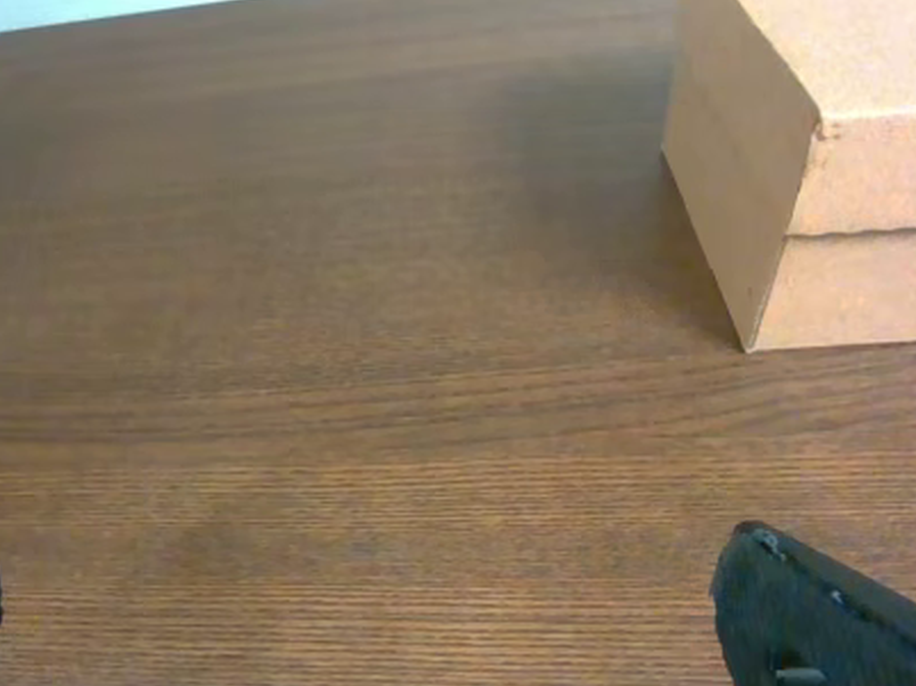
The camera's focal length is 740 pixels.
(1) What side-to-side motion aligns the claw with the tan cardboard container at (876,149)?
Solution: Right 145 millimetres
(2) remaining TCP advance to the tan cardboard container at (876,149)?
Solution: 134 millimetres
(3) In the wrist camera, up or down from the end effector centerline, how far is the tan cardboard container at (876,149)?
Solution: Up 19 millimetres
